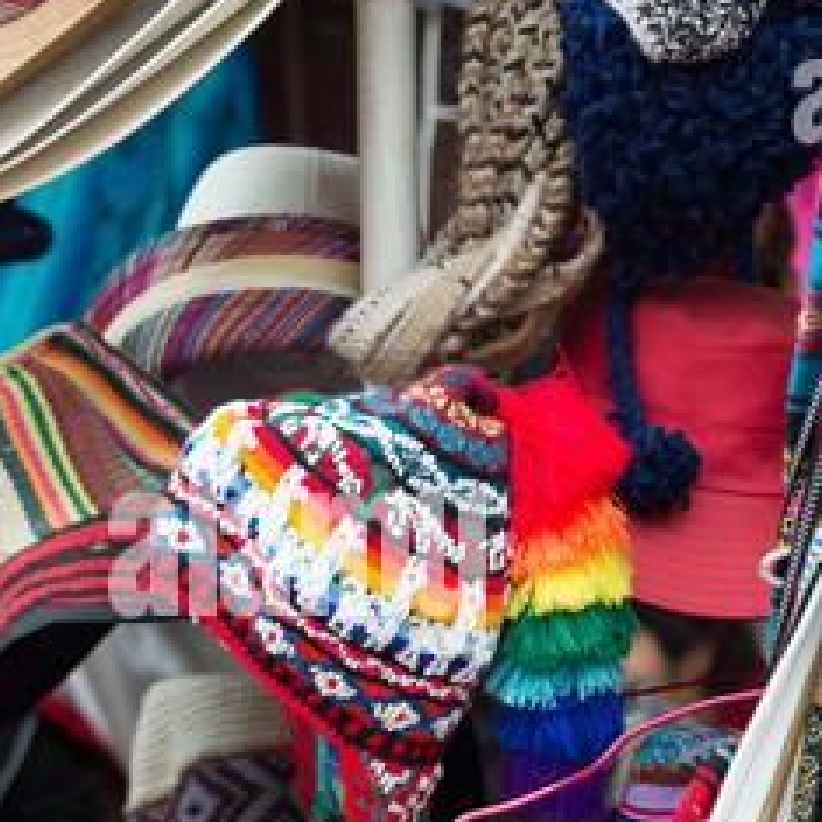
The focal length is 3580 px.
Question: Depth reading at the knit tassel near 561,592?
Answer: 1.89 metres from the camera.

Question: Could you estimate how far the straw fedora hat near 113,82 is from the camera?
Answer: Close to 2.03 metres.

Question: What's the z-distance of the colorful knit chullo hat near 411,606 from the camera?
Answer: Close to 1.86 metres.

